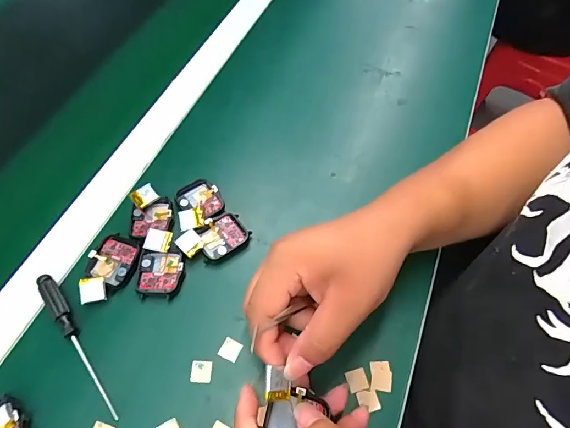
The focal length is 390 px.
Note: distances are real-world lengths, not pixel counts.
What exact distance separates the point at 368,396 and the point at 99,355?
0.692ft

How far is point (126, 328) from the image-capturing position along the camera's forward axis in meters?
0.315

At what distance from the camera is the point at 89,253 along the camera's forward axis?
335 mm

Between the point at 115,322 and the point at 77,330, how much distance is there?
29 mm

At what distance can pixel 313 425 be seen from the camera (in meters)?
0.240

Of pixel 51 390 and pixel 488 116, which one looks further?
pixel 488 116

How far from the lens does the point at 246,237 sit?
0.354m

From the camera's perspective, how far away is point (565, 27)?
90.1 centimetres

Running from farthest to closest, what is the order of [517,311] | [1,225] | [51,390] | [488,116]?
[488,116] → [1,225] → [51,390] → [517,311]

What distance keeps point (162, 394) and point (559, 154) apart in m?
0.356

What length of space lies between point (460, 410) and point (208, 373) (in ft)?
0.604

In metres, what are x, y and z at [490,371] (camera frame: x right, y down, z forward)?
(0.135, 0.103, 0.255)

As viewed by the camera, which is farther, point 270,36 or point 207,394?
point 270,36

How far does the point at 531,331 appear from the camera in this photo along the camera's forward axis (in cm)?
23.6

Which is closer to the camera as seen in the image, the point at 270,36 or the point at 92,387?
the point at 92,387

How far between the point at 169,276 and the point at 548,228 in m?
0.281

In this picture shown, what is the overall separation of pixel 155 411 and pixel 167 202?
178 millimetres

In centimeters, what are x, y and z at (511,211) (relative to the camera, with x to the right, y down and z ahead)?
(18.2, -0.2, 31.3)

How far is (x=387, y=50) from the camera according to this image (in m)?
0.512

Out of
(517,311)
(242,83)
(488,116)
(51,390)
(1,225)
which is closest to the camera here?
(517,311)

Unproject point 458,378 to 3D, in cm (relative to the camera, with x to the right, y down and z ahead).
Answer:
(12.3, 11.7, 27.6)

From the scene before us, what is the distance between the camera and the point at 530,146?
1.027ft

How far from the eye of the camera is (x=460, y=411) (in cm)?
26.7
